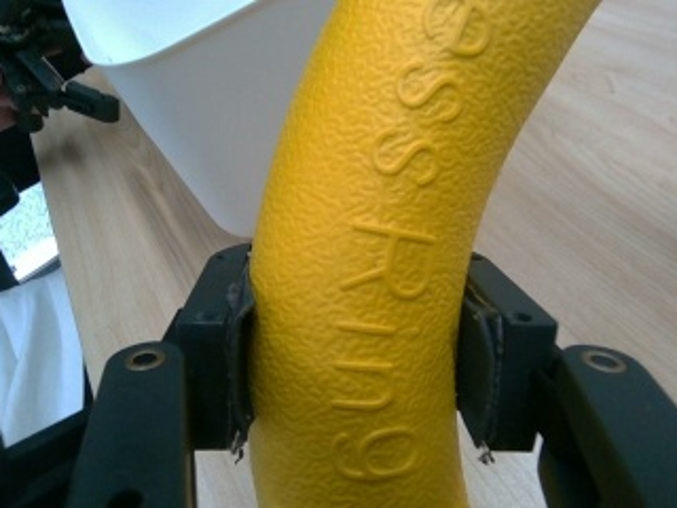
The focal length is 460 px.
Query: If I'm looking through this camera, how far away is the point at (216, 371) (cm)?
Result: approx. 7.0 centimetres
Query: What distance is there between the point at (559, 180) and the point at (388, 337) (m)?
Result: approx. 0.249 metres
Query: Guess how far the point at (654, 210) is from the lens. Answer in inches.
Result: approx. 10.0 inches
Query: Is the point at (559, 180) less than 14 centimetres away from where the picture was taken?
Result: no
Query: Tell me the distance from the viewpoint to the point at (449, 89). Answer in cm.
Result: approx. 6.3 centimetres
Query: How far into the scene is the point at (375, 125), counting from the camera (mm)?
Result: approx. 64 millimetres
